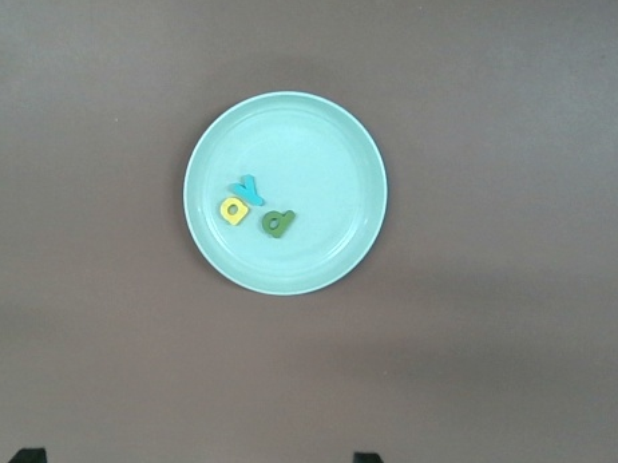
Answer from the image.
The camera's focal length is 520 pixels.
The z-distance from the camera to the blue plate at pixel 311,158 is 51.6 cm.
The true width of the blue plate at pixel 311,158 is 19.8 cm.
